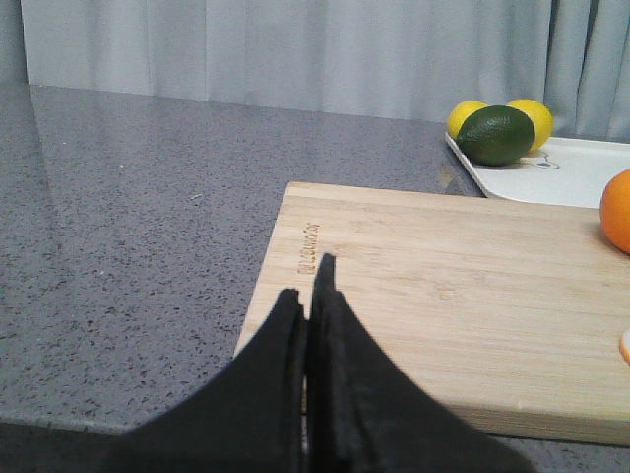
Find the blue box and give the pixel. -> no blue box in this image
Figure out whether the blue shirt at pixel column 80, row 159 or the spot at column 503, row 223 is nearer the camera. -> no blue shirt in this image
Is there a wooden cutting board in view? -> yep
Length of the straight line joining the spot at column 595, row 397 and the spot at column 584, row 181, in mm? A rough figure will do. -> 386 millimeters
